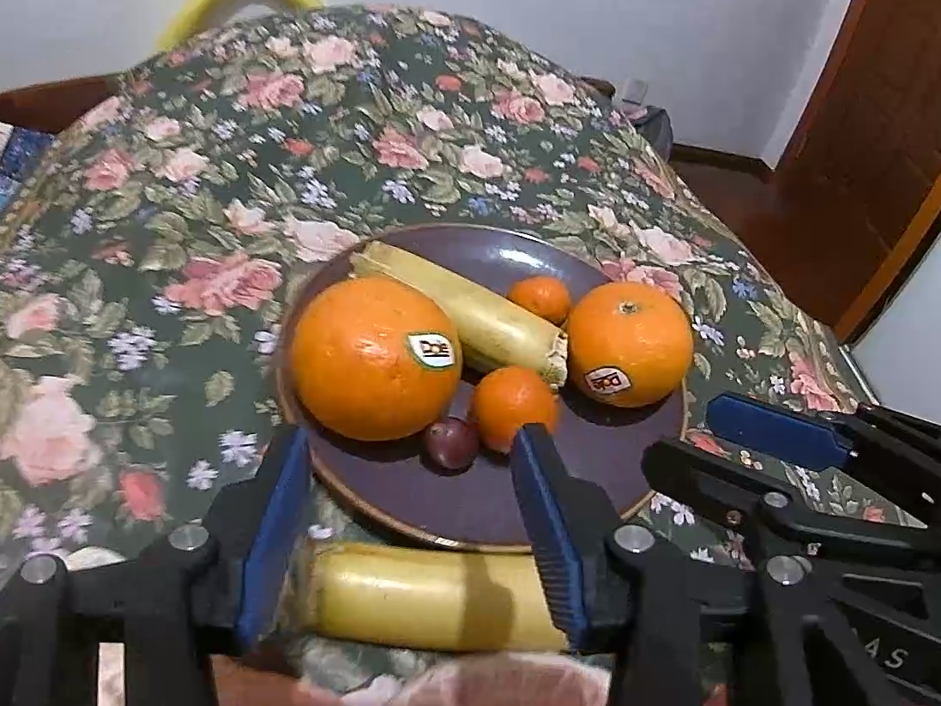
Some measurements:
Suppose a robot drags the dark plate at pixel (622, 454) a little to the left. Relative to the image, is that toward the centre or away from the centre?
Toward the centre
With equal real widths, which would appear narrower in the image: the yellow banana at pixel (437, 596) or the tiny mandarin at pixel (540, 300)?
The tiny mandarin
